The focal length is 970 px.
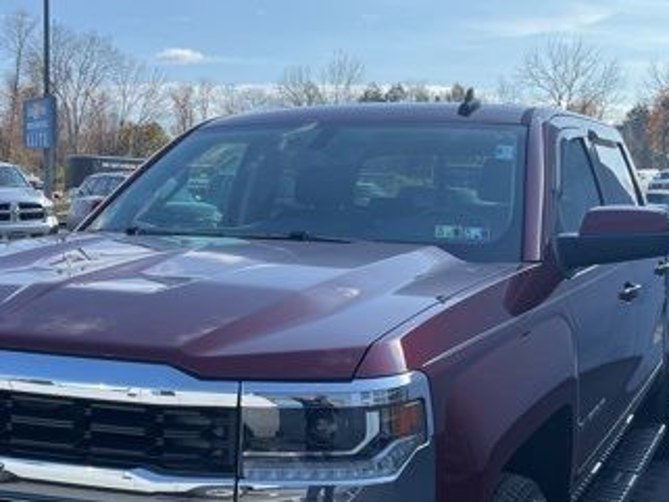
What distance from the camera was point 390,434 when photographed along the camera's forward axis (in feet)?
6.50

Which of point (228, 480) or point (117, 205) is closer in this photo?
point (228, 480)

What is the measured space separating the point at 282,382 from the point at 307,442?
0.44ft

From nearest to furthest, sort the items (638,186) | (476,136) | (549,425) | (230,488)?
(230,488)
(549,425)
(476,136)
(638,186)

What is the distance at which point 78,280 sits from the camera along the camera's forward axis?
8.28 feet

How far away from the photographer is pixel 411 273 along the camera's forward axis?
275 cm

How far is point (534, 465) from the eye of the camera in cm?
283

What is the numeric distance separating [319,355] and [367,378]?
0.36ft

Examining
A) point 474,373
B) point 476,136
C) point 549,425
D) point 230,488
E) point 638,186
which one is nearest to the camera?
point 230,488

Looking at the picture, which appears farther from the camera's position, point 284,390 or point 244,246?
point 244,246

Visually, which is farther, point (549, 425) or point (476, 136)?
point (476, 136)

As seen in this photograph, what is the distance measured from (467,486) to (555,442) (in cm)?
87

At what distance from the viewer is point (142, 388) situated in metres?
1.95

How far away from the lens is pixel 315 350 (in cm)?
201

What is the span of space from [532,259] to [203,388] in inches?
59.6

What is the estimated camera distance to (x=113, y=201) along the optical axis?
4095 millimetres

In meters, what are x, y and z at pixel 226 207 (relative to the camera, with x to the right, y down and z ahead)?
(-0.42, -0.16, 3.75)

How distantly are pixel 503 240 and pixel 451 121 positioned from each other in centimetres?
75

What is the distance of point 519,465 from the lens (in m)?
2.68

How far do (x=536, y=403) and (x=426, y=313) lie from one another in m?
0.56

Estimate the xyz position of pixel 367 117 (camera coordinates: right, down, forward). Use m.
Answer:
(0.13, -0.53, 3.99)

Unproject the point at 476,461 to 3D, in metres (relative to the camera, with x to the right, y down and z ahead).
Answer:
(0.32, 0.48, 2.19)

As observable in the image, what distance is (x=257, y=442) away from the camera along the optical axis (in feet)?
6.39
